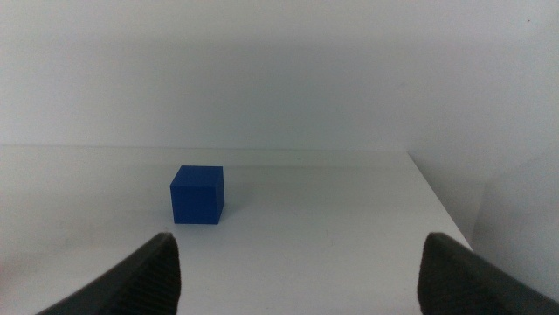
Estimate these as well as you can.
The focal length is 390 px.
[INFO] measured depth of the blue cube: 43.7cm
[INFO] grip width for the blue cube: 6.1cm
